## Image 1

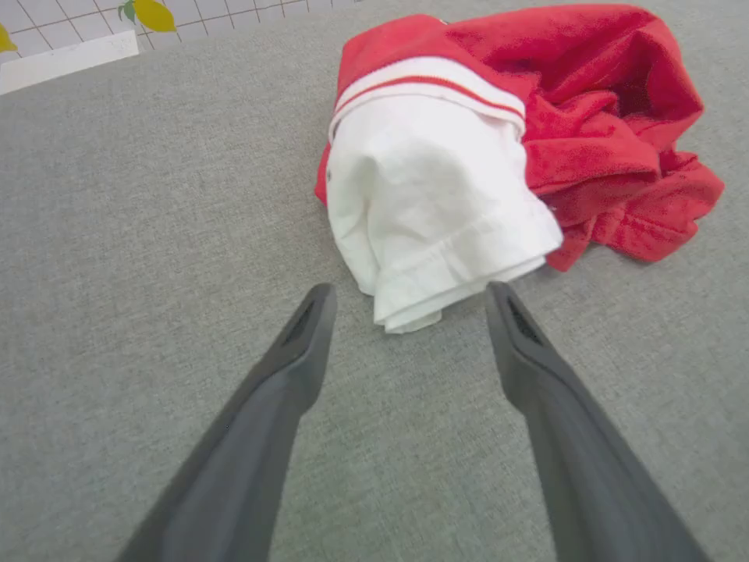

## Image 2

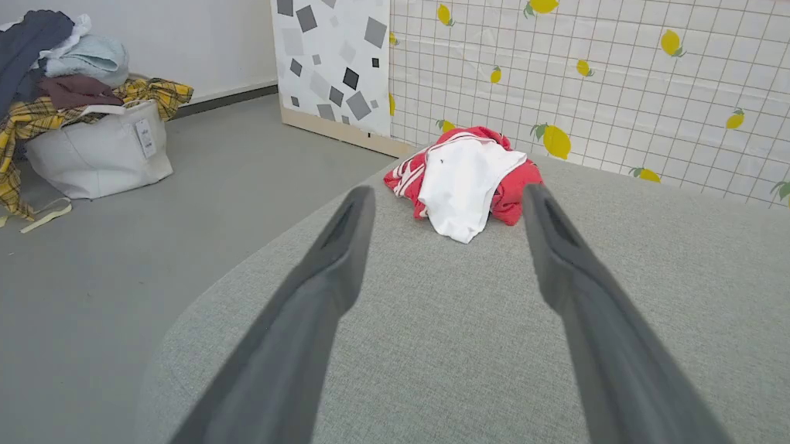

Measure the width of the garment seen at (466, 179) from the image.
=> Measured across, the garment seen at (466, 179) comes to 78 millimetres.
